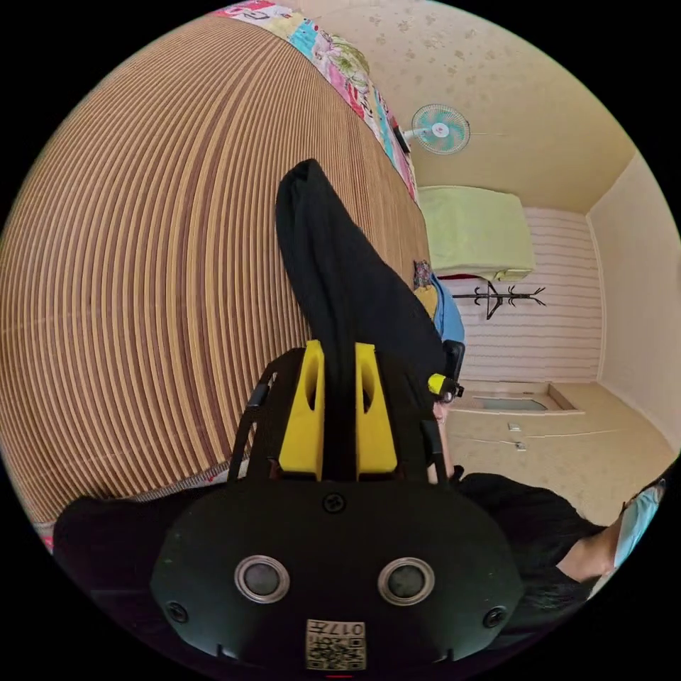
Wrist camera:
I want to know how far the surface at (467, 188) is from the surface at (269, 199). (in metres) 2.296 metres.
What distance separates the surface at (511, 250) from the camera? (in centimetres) 139.4 centimetres.
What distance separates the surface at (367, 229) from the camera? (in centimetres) 36.8 centimetres.
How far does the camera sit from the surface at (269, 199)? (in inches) 6.3 inches.
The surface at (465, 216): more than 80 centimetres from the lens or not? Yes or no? Yes.
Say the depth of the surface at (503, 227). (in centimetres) 136.9 centimetres.
